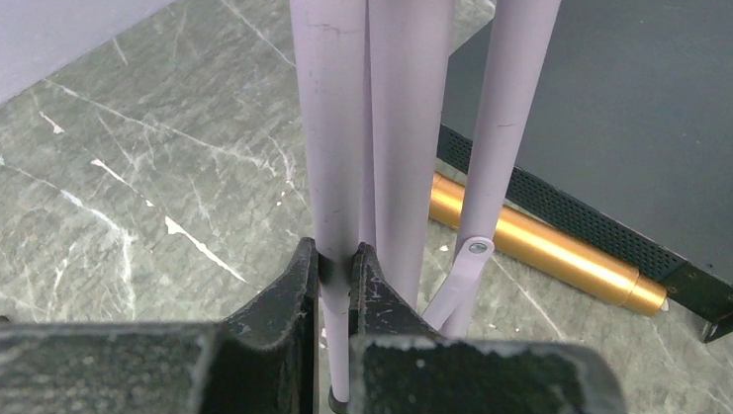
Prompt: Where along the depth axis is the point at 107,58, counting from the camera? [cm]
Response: Roughly 49.6 centimetres.

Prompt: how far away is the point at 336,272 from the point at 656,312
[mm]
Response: Best guess: 276 millimetres.

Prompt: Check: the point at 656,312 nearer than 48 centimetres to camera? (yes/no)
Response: yes

